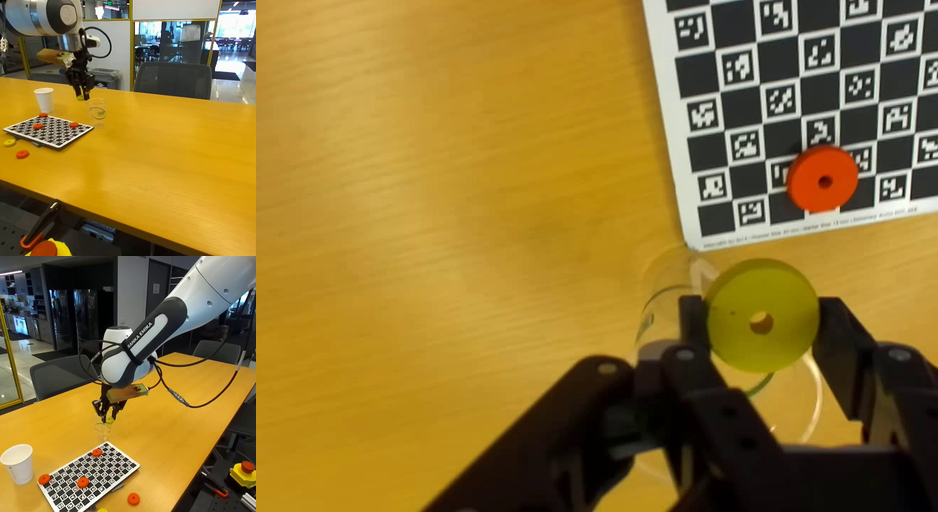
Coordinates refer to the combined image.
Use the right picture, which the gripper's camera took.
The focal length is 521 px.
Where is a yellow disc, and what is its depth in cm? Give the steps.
Pixel: (766, 288)
Endpoints: (757, 258), (769, 374)
Span in pixels = √((769 - 757)² + (374 - 258)²) = 117 px
Actual span ≈ 3.8 cm
Distance from the camera = focal length × actual span / span in pixels = 521 × 3.8 / 117 = 16.9 cm
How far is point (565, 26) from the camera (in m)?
0.253
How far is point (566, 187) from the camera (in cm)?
28.8
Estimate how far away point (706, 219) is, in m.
0.295
